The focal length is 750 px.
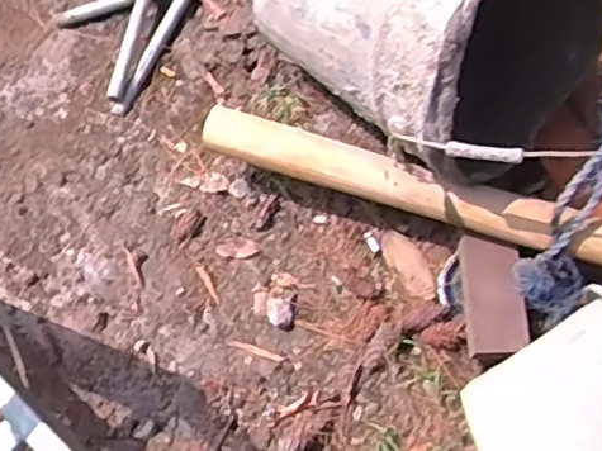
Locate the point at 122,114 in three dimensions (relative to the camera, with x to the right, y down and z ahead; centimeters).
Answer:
(-26.1, -16.2, 110.4)

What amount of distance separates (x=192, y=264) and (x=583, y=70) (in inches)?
21.97

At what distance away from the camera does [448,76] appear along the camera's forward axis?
2.473ft

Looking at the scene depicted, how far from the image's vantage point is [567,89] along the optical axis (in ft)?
3.027

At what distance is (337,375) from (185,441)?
204mm

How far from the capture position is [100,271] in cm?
102.0

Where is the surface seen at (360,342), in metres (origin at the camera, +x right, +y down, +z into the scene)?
(0.076, 0.150, 0.959)

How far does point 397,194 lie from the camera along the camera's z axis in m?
0.921

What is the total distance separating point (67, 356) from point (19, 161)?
30.1cm

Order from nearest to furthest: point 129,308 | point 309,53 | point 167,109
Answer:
point 309,53 → point 129,308 → point 167,109

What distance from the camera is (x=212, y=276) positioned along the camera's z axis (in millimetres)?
1008

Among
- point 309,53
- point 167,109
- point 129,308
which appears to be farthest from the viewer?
point 167,109

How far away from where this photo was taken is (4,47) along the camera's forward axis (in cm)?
117.4

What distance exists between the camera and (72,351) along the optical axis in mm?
988

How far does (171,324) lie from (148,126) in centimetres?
29.8

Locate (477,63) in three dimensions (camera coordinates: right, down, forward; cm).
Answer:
(24.0, -22.0, 101.3)

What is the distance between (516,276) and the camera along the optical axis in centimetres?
91.2

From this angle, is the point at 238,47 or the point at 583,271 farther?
the point at 238,47

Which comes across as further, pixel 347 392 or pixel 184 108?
pixel 184 108

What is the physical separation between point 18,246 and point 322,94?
47.4cm

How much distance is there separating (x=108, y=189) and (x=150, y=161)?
7.0cm

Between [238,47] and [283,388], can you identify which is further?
[238,47]

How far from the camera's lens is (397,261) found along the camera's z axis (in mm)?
1008
